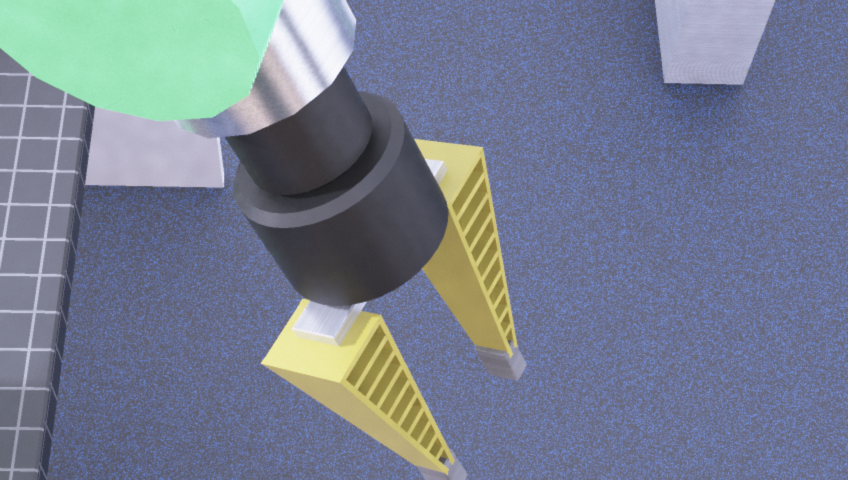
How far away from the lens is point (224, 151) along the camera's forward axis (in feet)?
6.606

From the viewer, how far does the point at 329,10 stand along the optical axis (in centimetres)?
48.3

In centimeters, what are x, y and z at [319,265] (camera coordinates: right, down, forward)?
(-3.8, 0.9, 53.7)

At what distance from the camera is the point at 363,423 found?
596 millimetres

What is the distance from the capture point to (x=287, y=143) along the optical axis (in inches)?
19.93

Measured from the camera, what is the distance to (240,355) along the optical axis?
1858mm

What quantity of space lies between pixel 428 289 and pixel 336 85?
1415 millimetres

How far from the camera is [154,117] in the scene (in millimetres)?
476

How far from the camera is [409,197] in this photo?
53.5 cm

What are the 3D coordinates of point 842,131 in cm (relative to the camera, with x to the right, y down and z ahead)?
(58.8, -15.2, 207.9)

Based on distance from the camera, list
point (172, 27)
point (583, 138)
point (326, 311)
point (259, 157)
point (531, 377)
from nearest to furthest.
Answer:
point (172, 27)
point (259, 157)
point (326, 311)
point (531, 377)
point (583, 138)

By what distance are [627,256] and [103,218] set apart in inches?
27.31

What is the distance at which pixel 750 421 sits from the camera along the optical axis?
6.051 feet

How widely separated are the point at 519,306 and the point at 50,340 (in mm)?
1033

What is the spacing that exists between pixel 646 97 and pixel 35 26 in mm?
1706

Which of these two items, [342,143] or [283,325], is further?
[283,325]

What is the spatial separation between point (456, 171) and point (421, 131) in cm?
145.7

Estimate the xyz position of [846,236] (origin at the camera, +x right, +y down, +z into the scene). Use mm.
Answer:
(568, -5, 1990)

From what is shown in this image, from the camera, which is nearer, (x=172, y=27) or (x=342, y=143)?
(x=172, y=27)

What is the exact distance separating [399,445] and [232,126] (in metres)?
0.182

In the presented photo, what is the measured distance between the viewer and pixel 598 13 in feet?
7.113

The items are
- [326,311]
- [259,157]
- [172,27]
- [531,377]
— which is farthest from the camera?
[531,377]
